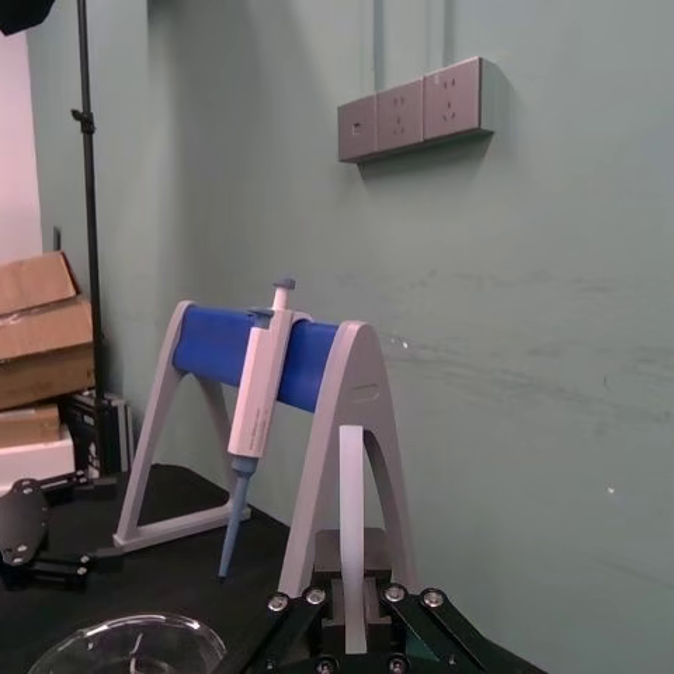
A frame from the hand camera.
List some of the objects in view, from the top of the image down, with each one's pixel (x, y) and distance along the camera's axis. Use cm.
- electrical wall socket: [454, 106], 70.3 cm
- electrical wall socket: [399, 110], 77.1 cm
- electrical wall socket: [355, 120], 83.8 cm
- white pipette: [268, 340], 43.5 cm
- blue and white pipette stand: [245, 362], 50.8 cm
- clear glass dish: [155, 643], 30.4 cm

